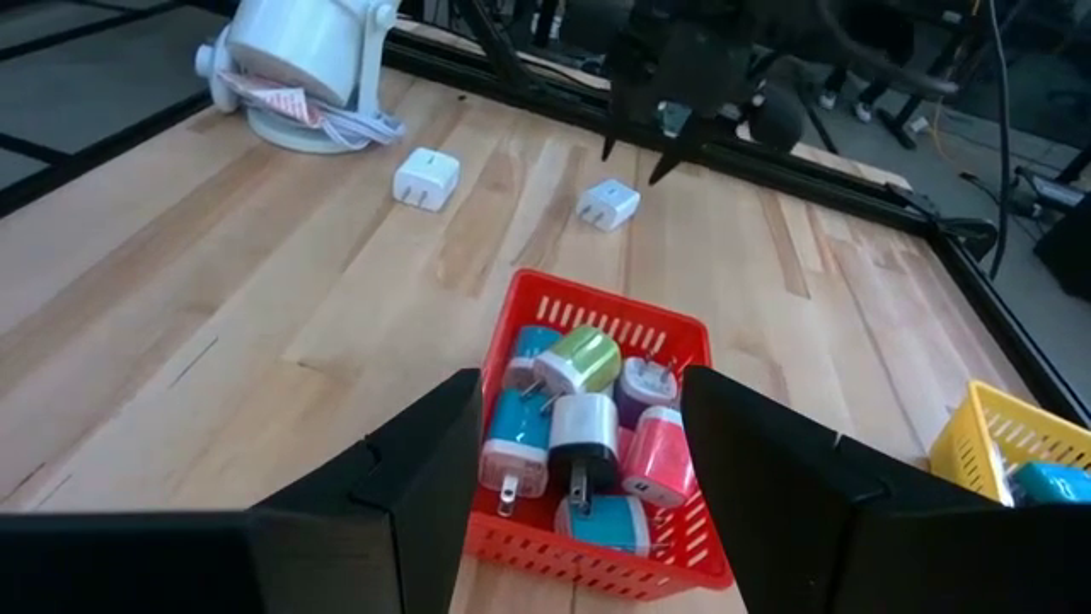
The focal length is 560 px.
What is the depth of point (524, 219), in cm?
45.9
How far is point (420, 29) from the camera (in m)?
0.696
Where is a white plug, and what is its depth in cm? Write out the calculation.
Position in the image: (427, 178)
Edge pixels: (398, 169), (453, 188)
Size in the image = sqrt((453 - 398)^2 + (188 - 169)^2) = 58 px
True size: about 4.3 cm
Depth = focal length * true size / size in the image = 560 * 4.3 / 58 = 41.5 cm
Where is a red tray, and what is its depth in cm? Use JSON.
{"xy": [548, 301], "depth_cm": 31.5}
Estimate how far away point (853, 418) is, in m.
0.376
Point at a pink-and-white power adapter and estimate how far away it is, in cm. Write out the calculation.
Position in the image: (657, 471)
Edge pixels: (659, 406), (659, 505)
Size in the image = 505 - 406 = 99 px
True size: about 4.2 cm
Depth = focal length * true size / size in the image = 560 * 4.2 / 99 = 23.8 cm
